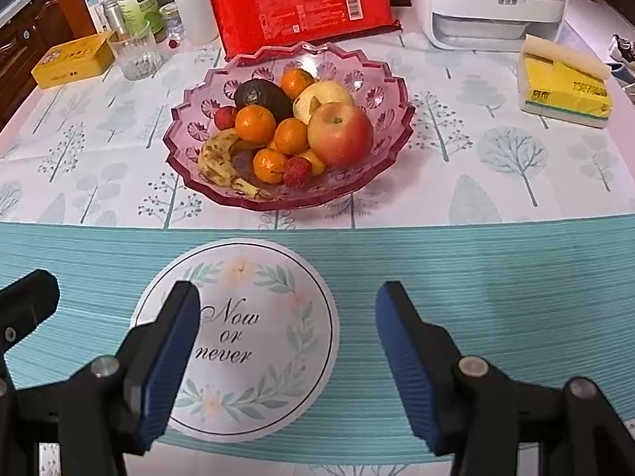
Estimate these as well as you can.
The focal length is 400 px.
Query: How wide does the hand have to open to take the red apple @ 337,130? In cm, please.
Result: 6.6cm
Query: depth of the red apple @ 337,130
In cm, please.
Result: 38.7cm
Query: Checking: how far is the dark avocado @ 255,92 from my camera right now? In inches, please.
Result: 18.4in
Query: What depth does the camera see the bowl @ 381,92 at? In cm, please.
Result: 45.3cm
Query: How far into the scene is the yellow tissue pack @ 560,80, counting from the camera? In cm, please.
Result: 42.4cm
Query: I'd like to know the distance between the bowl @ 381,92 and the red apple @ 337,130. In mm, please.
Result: 107mm
